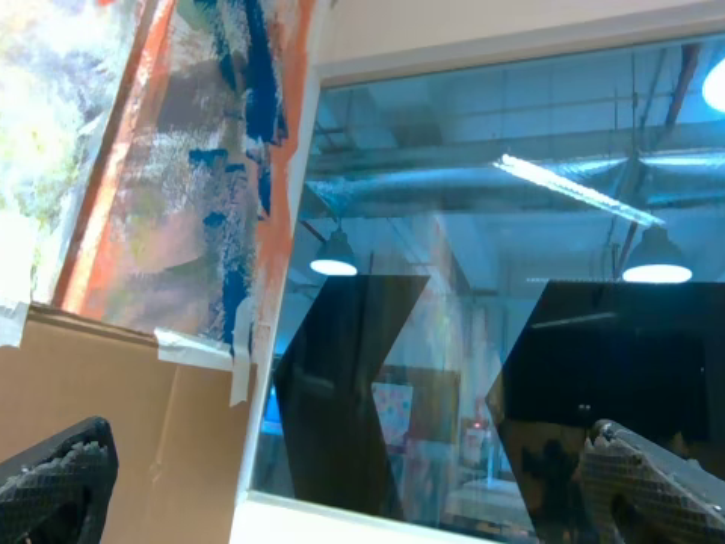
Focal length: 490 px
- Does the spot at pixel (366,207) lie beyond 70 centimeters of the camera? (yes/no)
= Yes
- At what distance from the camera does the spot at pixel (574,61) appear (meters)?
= 0.923
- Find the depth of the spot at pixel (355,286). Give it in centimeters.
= 94.6
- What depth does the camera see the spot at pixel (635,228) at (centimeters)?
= 80.6
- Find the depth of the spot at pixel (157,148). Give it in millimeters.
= 684
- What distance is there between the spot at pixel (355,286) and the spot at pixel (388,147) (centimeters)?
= 29.8
